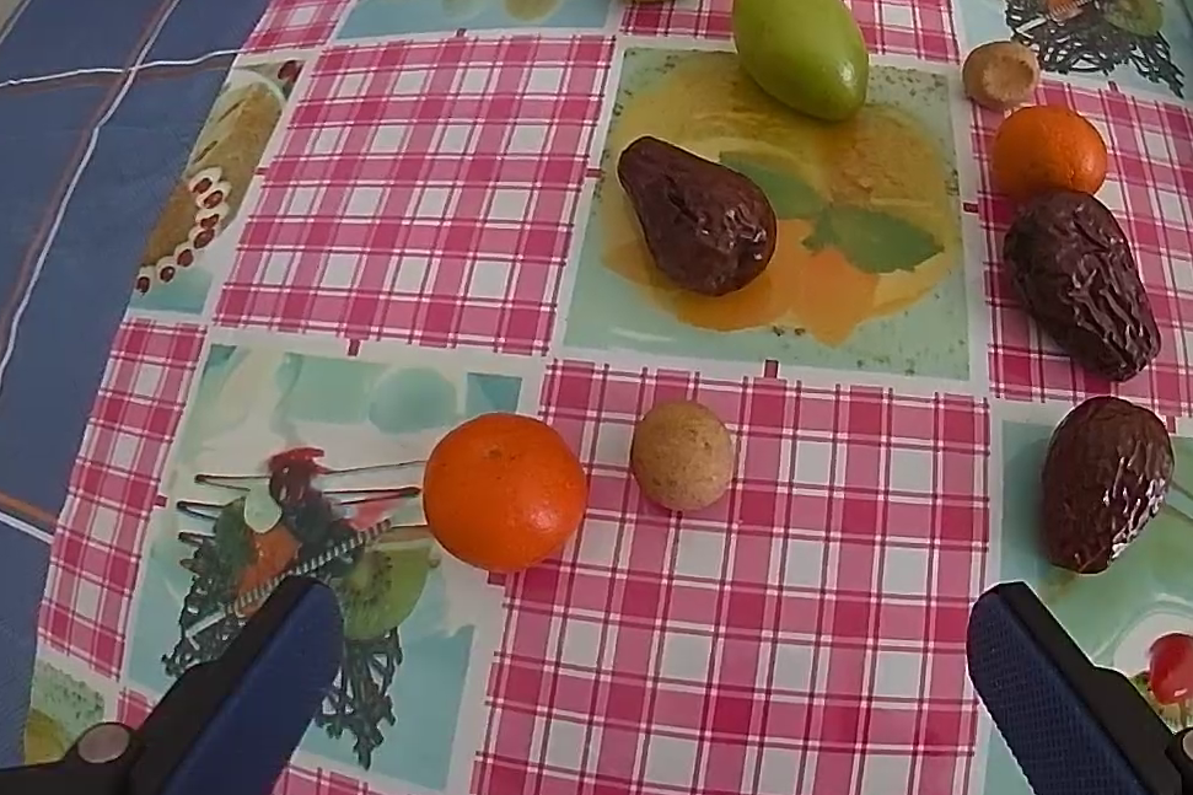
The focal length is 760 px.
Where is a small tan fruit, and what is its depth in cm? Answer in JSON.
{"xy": [680, 452], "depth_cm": 16.9}
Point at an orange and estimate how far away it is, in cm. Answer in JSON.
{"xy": [501, 481], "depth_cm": 16.4}
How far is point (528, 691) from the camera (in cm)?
17.2
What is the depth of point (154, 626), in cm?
18.5
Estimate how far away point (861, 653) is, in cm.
16.7
